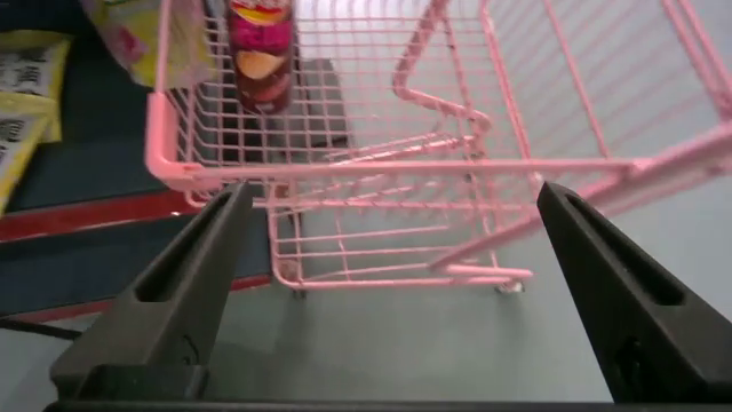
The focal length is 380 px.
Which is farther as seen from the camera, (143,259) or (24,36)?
(143,259)

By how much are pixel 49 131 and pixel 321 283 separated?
1.770ft

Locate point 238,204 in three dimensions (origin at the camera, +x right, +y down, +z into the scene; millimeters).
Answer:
(-38, -1, 113)

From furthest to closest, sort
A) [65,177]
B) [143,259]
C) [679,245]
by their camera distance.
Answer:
[679,245]
[143,259]
[65,177]

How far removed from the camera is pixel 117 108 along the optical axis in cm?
54.9

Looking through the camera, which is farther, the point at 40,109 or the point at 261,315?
the point at 261,315

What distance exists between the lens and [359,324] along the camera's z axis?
933 mm

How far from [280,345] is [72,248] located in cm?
52.6

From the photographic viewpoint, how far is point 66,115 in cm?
54.0

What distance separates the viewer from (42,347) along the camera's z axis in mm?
876

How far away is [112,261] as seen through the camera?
862 millimetres

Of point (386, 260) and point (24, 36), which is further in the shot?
point (386, 260)

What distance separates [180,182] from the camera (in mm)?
302

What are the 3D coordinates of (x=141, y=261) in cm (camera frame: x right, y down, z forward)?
(-51.0, 12.4, 86.1)

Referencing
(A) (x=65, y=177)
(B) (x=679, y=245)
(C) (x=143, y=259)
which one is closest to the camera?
(A) (x=65, y=177)

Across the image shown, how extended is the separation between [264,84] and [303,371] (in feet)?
2.354

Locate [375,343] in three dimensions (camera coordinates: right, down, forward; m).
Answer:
(0.026, 0.333, 0.921)

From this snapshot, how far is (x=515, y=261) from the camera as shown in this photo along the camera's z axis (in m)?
1.006

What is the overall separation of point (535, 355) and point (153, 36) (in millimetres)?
1016

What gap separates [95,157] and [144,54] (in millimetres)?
158

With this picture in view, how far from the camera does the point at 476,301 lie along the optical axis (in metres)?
0.964

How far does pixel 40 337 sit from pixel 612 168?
3.813 ft

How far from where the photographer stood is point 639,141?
1.207 metres
